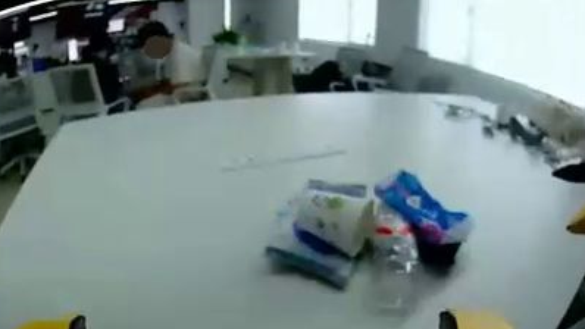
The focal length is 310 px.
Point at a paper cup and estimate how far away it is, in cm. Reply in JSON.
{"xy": [337, 219], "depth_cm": 35.6}
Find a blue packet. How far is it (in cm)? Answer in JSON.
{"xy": [438, 226], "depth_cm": 33.0}
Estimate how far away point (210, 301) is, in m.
0.32
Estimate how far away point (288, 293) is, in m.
0.33
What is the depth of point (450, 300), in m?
0.30
